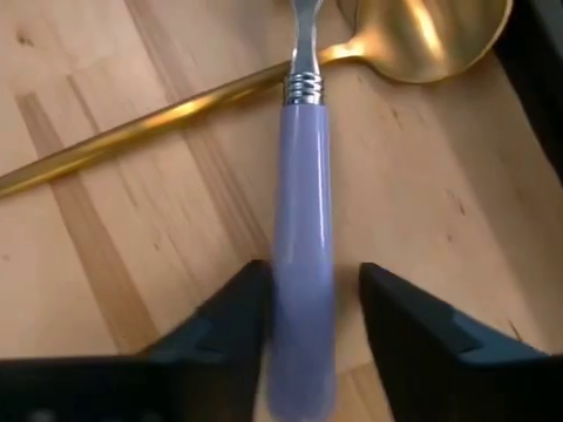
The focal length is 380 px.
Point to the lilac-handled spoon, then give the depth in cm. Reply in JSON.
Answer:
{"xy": [300, 223], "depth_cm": 9.6}

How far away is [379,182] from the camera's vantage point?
0.112 meters

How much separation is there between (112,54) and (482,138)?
11.5cm

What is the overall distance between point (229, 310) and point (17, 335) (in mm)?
86

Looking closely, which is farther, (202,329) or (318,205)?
(318,205)

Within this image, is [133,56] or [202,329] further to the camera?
[133,56]

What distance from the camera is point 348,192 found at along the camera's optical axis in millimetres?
113

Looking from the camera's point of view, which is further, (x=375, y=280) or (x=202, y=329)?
(x=375, y=280)

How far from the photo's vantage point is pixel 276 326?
9.6 centimetres

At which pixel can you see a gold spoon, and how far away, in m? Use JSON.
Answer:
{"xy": [255, 86], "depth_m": 0.111}

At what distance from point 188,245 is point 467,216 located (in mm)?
83

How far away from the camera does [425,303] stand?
3.05 inches

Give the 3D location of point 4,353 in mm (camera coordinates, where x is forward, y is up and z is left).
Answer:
(116, -44, 85)

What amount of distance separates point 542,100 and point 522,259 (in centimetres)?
4.6

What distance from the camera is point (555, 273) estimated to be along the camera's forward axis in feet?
0.356

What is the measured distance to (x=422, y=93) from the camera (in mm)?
112

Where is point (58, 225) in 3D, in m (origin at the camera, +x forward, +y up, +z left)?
(0.117, -0.004, 0.068)

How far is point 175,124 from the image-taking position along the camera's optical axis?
11.2 centimetres

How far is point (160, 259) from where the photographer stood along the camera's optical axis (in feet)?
0.377
